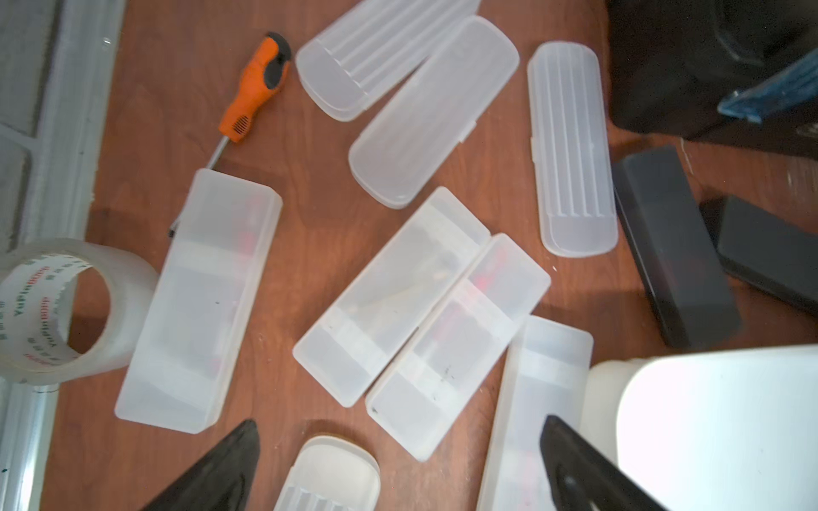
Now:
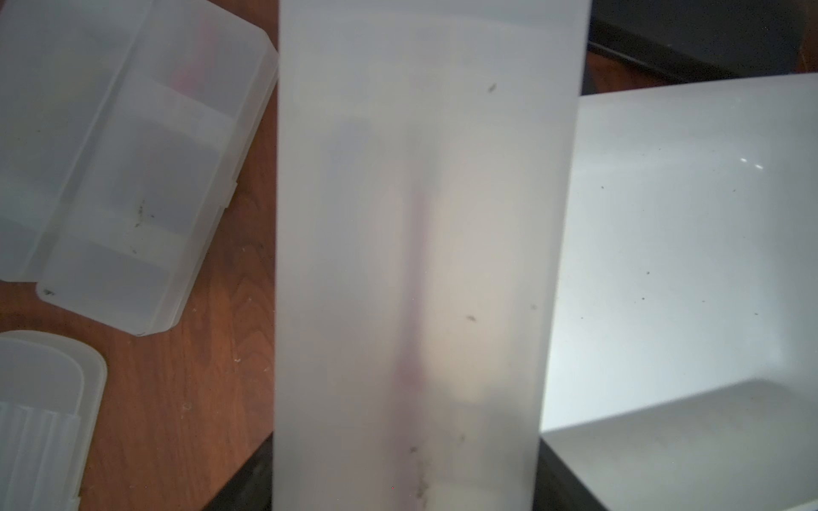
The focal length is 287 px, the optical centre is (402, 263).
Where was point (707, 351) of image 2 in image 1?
out of view
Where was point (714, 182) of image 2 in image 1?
out of view
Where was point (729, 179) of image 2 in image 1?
out of view
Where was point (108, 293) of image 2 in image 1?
[408, 423]
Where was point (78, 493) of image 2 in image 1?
out of view
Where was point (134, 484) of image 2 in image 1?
out of view
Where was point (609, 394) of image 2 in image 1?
out of view
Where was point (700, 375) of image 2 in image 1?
out of view
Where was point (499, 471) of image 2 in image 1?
out of view
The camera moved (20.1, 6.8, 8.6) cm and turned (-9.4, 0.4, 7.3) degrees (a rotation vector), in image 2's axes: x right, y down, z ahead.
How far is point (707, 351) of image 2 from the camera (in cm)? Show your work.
Match in image 1: out of view, so can't triangulate
Depth by eye ≈ 24.3 cm
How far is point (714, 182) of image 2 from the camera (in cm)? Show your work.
Match in image 1: out of view, so can't triangulate
Depth by eye ≈ 23.9 cm
